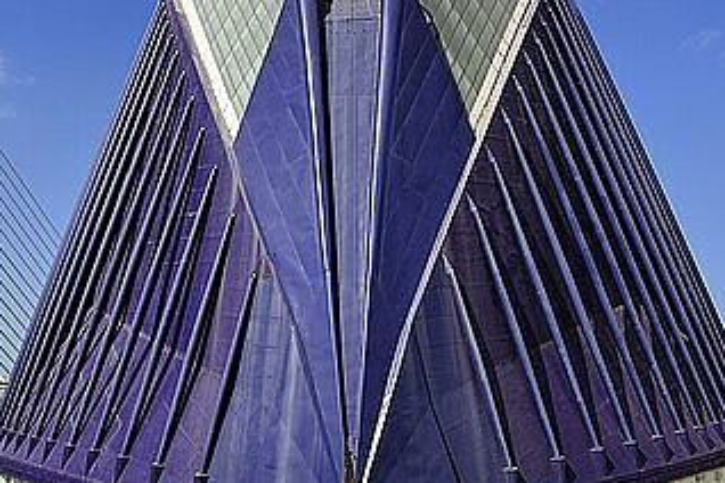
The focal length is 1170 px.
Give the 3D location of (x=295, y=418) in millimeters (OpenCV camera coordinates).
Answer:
(-1680, 4387, 29588)

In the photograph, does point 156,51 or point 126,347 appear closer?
point 126,347

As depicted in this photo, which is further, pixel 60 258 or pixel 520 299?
pixel 60 258

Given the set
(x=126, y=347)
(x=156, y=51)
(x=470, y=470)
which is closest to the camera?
(x=470, y=470)

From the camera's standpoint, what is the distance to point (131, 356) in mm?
34802

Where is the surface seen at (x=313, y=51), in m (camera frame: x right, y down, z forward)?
(-1.50, -5.82, 35.51)

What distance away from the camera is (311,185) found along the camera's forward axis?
33054mm

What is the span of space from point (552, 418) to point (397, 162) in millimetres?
8167

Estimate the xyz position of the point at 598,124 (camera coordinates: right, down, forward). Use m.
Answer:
(8.19, -4.08, 40.53)

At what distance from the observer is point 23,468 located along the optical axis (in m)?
36.2

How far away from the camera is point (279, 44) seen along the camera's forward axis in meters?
36.5

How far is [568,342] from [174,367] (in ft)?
36.3

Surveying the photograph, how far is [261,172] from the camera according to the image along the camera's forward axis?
112 ft

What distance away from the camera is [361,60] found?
3551 cm

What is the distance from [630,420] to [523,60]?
1220 centimetres

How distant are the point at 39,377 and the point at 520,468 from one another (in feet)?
60.6

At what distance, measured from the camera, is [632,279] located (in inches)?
1454

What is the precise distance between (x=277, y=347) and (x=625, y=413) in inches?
393

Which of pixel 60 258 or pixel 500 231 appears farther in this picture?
pixel 60 258

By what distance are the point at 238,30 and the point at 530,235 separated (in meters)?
12.6

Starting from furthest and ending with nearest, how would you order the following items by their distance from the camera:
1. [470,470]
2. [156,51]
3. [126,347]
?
[156,51], [126,347], [470,470]

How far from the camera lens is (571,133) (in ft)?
126

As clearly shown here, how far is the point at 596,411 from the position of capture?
106ft
